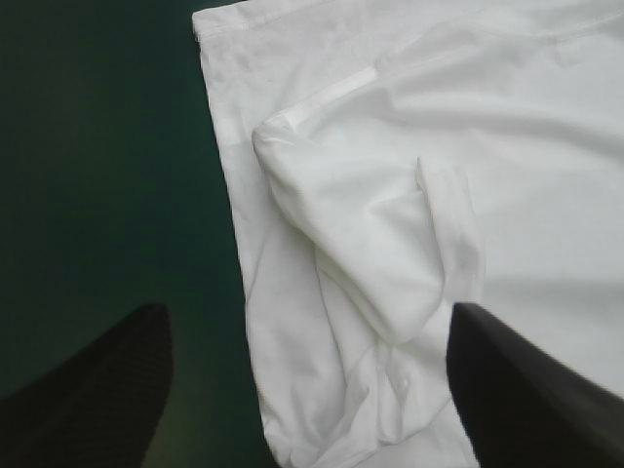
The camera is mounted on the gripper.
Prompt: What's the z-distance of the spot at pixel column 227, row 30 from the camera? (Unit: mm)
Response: 373 mm.

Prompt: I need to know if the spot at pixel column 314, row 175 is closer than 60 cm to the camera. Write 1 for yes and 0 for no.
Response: 1

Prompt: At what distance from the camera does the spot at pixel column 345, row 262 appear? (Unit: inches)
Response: 11.3 in.

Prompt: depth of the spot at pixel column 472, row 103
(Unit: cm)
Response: 34.9 cm.

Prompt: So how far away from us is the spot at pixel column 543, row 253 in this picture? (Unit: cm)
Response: 32.6 cm.

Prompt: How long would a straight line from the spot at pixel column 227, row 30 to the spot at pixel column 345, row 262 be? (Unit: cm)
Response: 20.9 cm.

